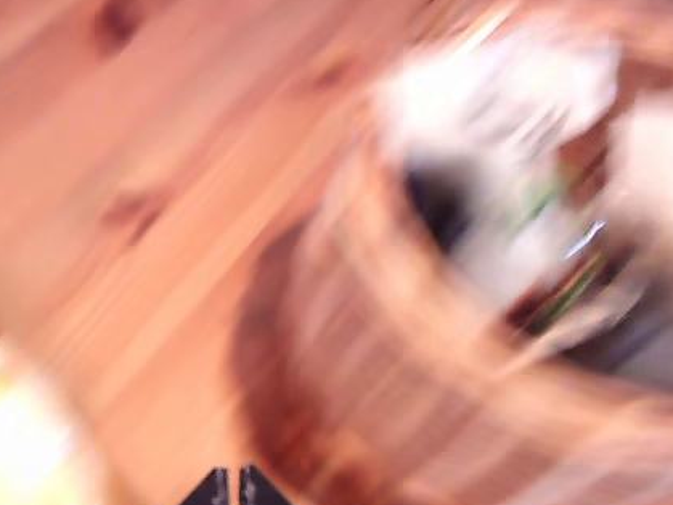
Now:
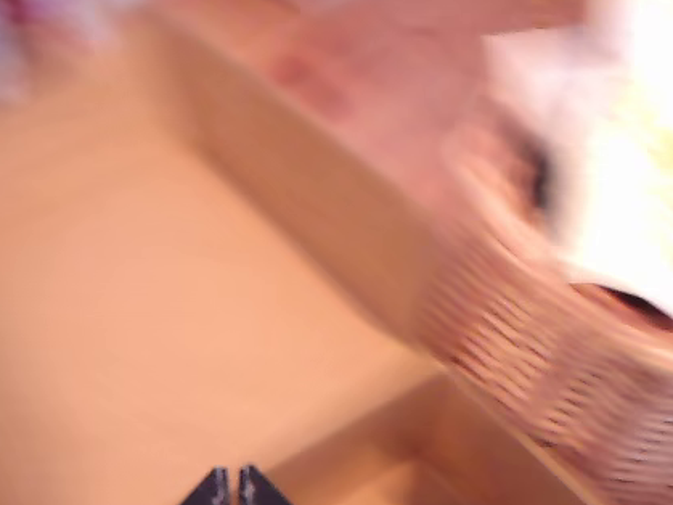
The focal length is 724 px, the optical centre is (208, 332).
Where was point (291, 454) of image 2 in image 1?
out of view
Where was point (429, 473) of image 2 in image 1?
[309, 501]
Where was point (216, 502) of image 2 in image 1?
on the gripper
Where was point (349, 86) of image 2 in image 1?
out of view
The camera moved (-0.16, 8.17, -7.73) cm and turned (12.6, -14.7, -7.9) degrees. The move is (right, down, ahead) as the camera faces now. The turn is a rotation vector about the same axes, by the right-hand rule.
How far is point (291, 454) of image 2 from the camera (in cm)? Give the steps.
Match in image 1: out of view, so can't triangulate
Estimated depth ~ 29.1 cm
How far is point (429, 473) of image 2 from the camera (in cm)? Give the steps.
Match in image 1: (309, 501)
Lens distortion: small
With the camera's turn undone = (309, 501) rotated by (-12.6, 14.7, 7.9) degrees = (487, 730)
Parallax in y = 730 - 473 = 257 px
Pixels from centre = 730 - 332 = 398 px
Depth = (focal length * move down - pixels from centre * move ahead) / parallax = (724 * 8.17 - 398 * (-7.73)) / 257 = (5915.08 - (-3076.54)) / 257 = 8991.62 / 257 = 35.0 cm
